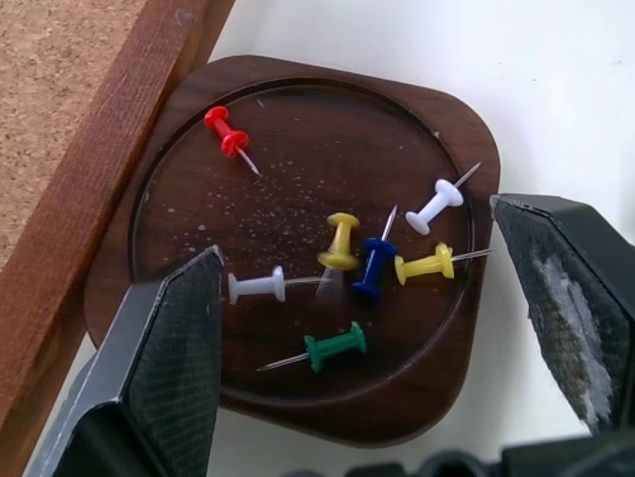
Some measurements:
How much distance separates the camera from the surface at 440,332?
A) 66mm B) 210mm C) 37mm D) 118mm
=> D
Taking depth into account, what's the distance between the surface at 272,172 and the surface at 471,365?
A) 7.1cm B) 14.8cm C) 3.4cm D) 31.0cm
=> A
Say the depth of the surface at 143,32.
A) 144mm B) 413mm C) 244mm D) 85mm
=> A
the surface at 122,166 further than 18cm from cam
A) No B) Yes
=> A
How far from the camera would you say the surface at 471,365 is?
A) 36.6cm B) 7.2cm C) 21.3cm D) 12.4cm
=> D
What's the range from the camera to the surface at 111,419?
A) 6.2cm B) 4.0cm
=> A
